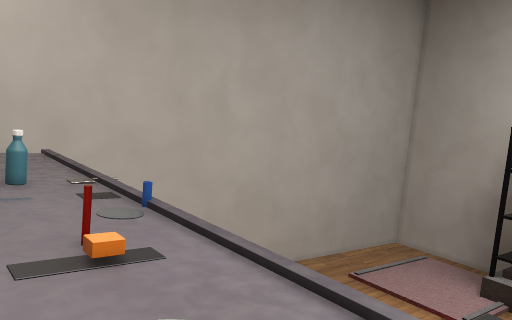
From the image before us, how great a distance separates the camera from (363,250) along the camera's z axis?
4.212 meters

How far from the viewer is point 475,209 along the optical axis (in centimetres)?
397.9

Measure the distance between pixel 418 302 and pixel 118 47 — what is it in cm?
250.1

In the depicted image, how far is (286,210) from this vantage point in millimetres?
3565

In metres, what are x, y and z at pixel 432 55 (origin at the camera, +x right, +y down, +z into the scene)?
(1.704, -1.009, 4.308)

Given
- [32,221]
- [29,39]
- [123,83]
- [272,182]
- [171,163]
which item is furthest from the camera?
[272,182]

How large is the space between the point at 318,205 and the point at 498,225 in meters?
1.347

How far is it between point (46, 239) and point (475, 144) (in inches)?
153.83

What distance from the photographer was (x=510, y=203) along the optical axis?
3.753 meters

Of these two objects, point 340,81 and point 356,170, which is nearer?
point 340,81

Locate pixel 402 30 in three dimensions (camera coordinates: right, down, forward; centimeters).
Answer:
(137.2, -121.3, 418.1)

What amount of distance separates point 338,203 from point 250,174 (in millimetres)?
1060

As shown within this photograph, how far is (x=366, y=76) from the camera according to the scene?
3949mm

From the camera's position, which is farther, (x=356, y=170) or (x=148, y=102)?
(x=356, y=170)

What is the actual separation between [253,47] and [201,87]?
51.2 cm

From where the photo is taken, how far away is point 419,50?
4397 millimetres

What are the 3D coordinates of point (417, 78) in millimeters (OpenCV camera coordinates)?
(1603, -809, 4431)

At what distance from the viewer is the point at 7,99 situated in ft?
7.343

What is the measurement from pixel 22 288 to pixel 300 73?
2.997m

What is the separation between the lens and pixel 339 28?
3651mm

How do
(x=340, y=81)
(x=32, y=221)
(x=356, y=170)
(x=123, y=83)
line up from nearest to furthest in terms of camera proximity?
(x=32, y=221)
(x=123, y=83)
(x=340, y=81)
(x=356, y=170)

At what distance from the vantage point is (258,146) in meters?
3.293

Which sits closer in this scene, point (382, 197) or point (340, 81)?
point (340, 81)
